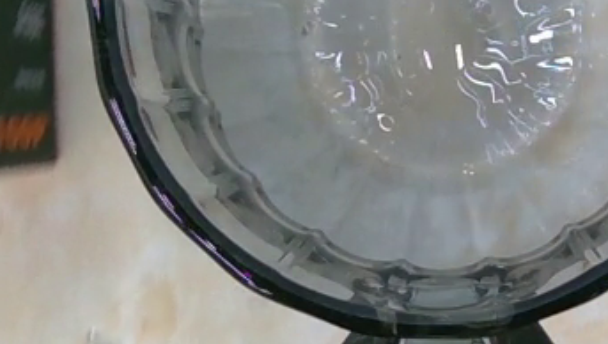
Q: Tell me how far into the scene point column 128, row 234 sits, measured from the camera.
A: Somewhere near 10.5 inches.
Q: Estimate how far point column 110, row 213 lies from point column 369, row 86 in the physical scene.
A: They're about 5.6 inches apart.
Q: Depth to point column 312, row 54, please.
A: Roughly 5.8 inches from the viewpoint.
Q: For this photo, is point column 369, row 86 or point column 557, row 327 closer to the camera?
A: Point column 369, row 86, by the look of it.
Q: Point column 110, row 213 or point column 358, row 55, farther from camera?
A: Point column 110, row 213 is the farther one.
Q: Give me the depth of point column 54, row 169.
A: That's 10.7 inches.
